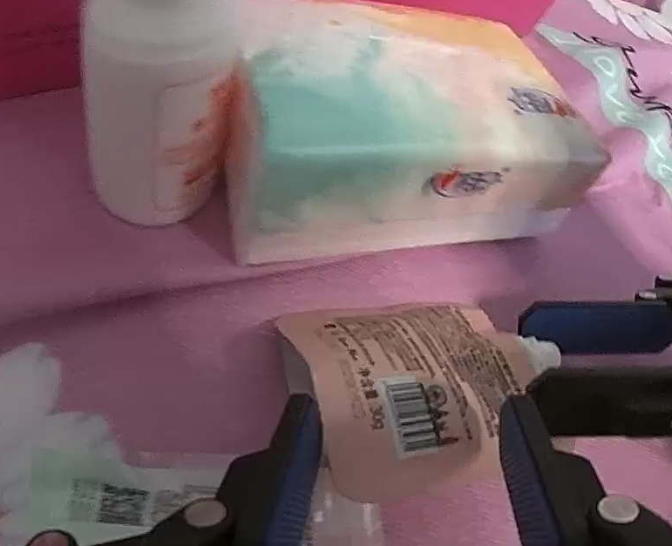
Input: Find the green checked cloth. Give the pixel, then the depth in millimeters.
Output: I can't answer that: there isn't a green checked cloth in the photo.
